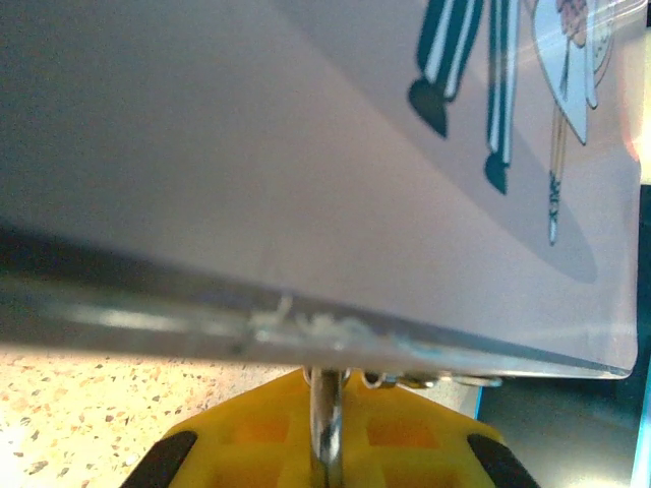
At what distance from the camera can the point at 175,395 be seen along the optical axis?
0.483ft

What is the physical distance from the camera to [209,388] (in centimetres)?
16.0

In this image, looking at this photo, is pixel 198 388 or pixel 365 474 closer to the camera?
pixel 365 474

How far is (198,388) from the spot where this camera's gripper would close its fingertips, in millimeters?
84

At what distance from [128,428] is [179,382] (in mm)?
22

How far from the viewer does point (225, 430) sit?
0.06 meters

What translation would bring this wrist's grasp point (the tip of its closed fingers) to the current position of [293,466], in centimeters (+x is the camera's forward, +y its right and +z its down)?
(-3.7, -0.6, -0.3)

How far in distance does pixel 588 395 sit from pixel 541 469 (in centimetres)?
13.1

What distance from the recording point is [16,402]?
10.6cm

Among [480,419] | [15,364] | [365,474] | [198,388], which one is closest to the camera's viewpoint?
[365,474]

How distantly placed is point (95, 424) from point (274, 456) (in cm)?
9.6

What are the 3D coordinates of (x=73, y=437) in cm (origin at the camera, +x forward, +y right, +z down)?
(11.9, -7.7, 5.9)

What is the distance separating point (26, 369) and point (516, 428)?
0.69 metres

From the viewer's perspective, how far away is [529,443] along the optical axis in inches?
23.70

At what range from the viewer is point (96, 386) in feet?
0.40

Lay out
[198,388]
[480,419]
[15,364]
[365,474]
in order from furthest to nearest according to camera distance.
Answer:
[480,419], [198,388], [15,364], [365,474]

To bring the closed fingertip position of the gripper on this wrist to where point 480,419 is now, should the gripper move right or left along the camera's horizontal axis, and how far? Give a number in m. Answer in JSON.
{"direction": "right", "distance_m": 0.254}

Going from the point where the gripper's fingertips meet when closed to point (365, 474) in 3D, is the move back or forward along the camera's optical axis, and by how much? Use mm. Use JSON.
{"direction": "back", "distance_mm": 39}

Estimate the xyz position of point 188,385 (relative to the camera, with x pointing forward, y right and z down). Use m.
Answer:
(0.151, -0.053, 0.055)

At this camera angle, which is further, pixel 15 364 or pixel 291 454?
pixel 15 364

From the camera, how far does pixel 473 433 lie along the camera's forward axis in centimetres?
6.2

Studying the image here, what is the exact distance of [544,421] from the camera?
1.956 feet

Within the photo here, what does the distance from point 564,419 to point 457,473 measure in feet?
2.19

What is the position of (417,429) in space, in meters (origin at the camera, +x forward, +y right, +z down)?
(0.069, 0.016, 0.033)

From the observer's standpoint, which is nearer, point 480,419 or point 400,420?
point 400,420

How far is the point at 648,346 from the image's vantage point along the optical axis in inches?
21.29
